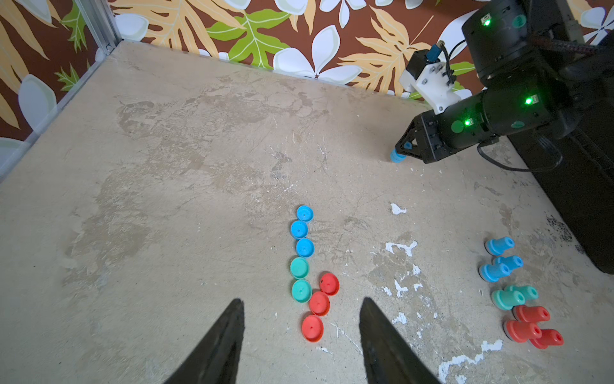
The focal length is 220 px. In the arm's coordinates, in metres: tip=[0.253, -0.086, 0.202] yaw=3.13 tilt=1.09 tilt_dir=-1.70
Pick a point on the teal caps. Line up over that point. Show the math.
Teal caps: at (300, 284)
Spot straight below the gripper: (266, 334)
Error right in the picture: about 0.039 m
Error up in the picture: about 0.052 m
Picture right, in the arm's axes = (cos(yaw), sin(yaw)) = (cos(3.13), sin(3.13)) = (-1.000, 0.012)
Picture up, in the arm's axes = (-sin(yaw), cos(yaw)) = (-0.012, -1.000)
Move = error right * picture right + error up * picture up = 0.039 * (-1.000, 0.012) + 0.052 * (-0.012, -1.000) = (-0.040, -0.052) m
Goal = tip + move = (0.253, -0.086) + (-0.040, -0.052) = (0.213, -0.138) m
Length of the move = sqrt((-0.040)^2 + (-0.052)^2) = 0.066 m
Lined up before the move (within 0.02 m)? 0.066 >= 0.02, so no
